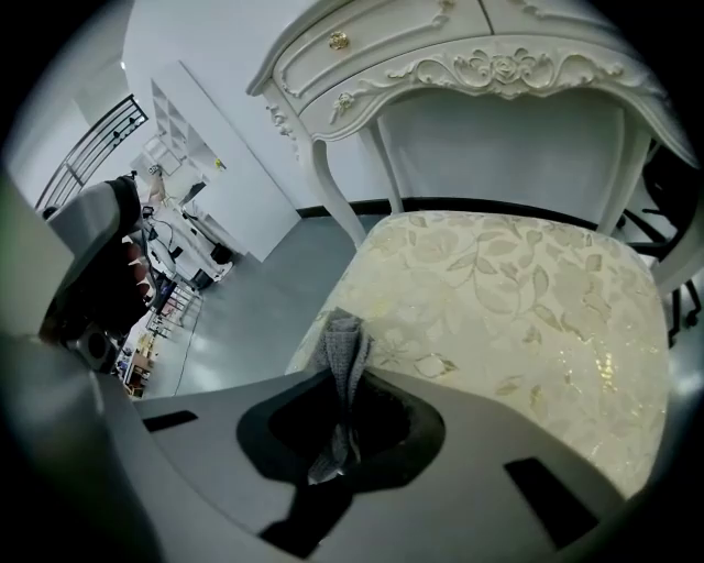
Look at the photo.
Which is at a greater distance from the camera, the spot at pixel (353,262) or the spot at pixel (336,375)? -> The spot at pixel (353,262)
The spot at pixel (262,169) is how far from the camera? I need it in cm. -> 112.2 cm
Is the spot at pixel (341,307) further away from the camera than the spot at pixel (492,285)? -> Yes
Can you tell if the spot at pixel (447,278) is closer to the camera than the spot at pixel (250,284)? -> Yes
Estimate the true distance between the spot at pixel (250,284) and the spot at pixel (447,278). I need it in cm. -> 150.5 cm
